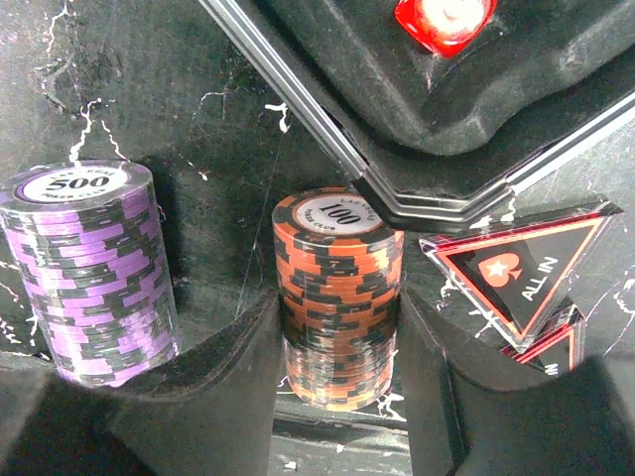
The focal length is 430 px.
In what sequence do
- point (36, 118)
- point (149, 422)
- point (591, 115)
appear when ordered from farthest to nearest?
point (36, 118) → point (591, 115) → point (149, 422)

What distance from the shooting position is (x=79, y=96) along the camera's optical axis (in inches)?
5.28

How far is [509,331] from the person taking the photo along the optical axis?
0.171 metres

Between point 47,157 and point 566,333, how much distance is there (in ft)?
0.666

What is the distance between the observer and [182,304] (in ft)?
0.571

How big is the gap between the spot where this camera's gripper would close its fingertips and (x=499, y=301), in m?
0.064

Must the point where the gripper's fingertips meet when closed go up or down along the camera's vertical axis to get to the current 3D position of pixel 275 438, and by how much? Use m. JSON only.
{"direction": "down", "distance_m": 0.083}

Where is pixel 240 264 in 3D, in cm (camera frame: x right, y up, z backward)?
(-2.9, -1.0, -16.4)

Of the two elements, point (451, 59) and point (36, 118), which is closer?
point (451, 59)

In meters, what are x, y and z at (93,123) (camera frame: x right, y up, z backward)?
(-0.069, 0.036, -0.138)

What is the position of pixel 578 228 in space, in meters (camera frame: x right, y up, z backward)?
(0.093, 0.003, -0.146)

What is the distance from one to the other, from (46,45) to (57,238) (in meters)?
0.058

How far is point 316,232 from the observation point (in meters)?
0.119

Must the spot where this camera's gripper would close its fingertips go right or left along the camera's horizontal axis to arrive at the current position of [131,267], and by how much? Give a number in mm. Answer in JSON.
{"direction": "left", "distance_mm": 62}

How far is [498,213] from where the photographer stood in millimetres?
152

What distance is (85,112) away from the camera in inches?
5.36

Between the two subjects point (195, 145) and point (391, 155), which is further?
point (195, 145)

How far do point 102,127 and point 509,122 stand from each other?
0.391 feet

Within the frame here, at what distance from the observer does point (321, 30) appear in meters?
0.090

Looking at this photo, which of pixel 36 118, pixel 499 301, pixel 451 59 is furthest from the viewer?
pixel 499 301

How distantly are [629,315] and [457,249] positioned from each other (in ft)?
0.304

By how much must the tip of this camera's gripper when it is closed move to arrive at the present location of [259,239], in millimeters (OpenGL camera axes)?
(-29, 20, -10)

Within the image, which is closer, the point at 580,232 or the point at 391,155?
the point at 391,155

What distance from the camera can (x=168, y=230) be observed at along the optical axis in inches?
6.18

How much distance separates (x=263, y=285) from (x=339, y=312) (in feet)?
0.174

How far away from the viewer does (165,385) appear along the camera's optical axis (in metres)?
0.070

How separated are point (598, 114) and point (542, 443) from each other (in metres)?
0.071
